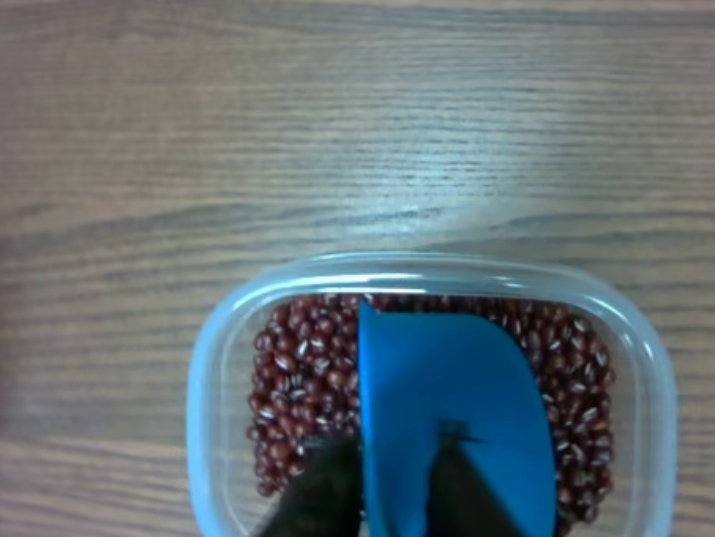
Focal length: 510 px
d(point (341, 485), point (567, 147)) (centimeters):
19.5
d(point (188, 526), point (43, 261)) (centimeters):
15.1
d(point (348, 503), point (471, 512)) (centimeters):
1.6
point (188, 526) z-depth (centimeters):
26.1
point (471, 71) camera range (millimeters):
225
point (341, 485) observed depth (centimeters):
7.1
